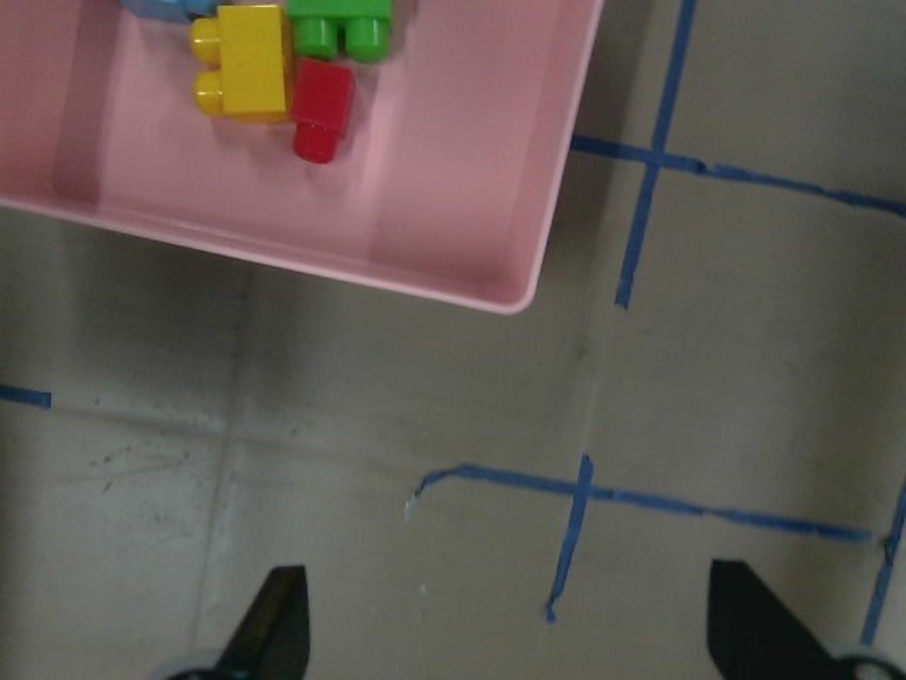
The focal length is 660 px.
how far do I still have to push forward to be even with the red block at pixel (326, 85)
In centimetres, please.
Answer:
Roughly 26.2 cm ahead of the tips.
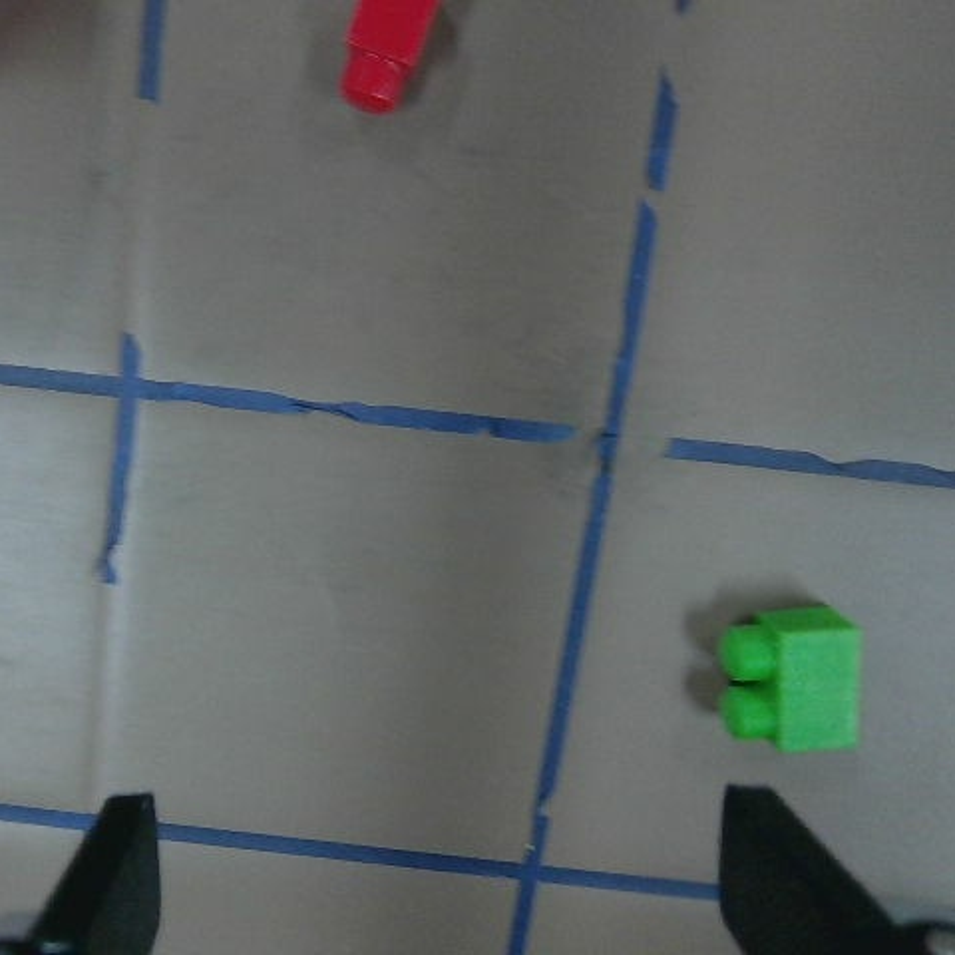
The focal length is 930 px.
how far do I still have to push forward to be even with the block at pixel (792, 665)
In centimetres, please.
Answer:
Roughly 27.6 cm ahead of the tips.
